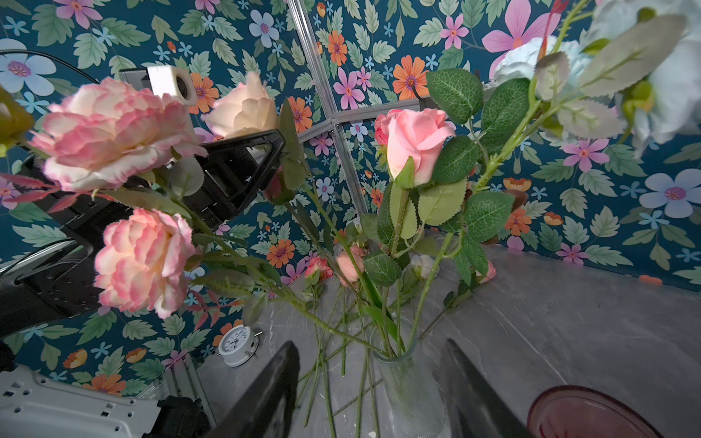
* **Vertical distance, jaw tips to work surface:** 417 mm
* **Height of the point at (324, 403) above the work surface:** 0 mm
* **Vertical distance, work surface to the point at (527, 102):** 452 mm
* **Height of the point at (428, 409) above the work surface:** 60 mm
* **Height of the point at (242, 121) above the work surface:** 497 mm
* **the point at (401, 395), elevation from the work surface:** 111 mm
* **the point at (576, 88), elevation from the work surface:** 461 mm
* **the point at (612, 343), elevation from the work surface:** 0 mm
